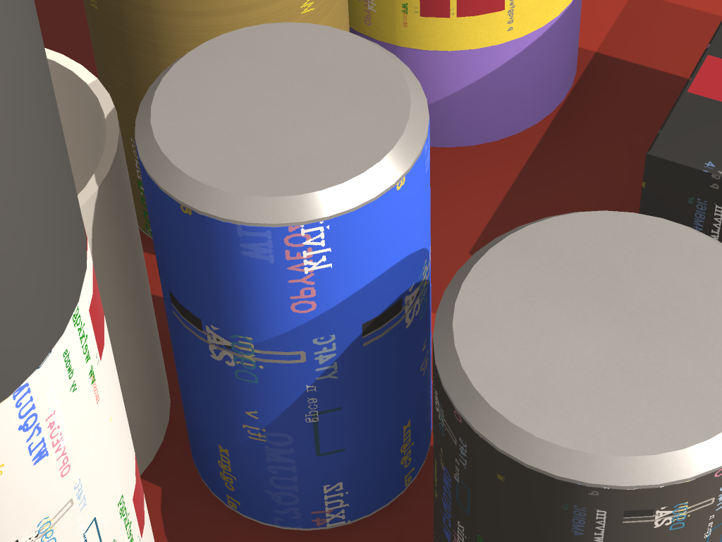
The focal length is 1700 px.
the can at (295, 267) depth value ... 14.5 inches
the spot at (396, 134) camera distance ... 14.5 inches
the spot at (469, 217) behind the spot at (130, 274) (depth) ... 4.1 inches
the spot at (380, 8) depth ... 20.1 inches
